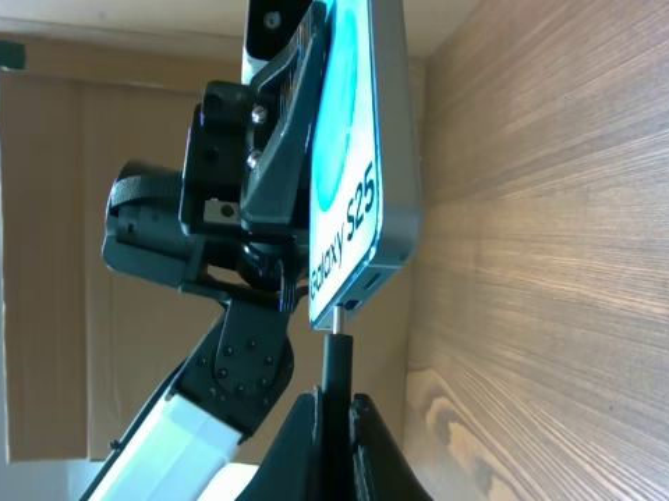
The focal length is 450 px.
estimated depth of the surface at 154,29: 73.9cm
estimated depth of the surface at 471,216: 63.0cm
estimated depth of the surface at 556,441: 42.9cm
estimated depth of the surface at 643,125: 34.6cm
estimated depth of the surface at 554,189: 45.3cm
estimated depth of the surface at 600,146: 39.2cm
